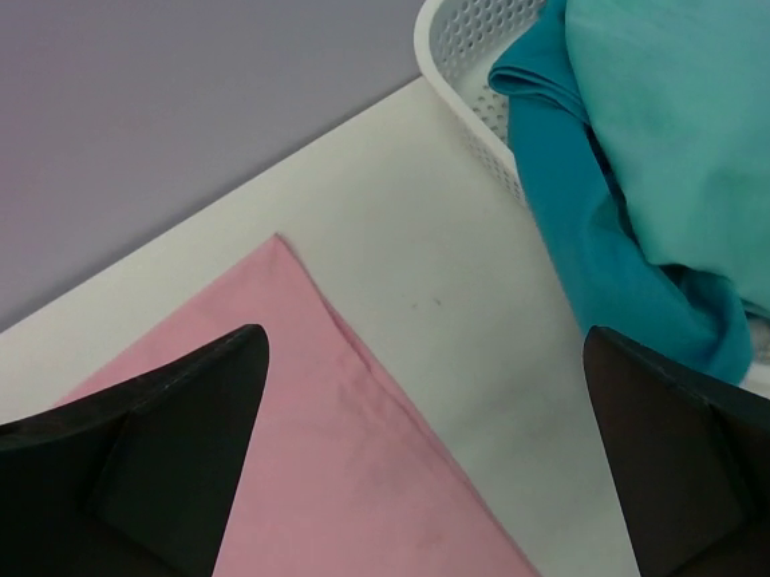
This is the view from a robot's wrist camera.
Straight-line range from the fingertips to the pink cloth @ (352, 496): nine inches.
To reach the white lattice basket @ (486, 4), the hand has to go right.
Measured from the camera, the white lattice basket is sixteen inches away.
